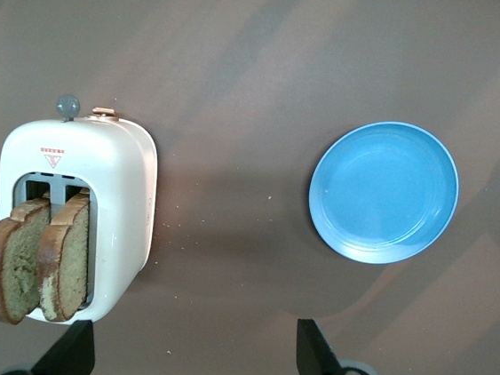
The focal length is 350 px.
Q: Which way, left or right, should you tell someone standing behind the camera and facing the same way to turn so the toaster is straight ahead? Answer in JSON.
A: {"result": "left"}
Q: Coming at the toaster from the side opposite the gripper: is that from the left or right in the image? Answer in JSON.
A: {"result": "left"}
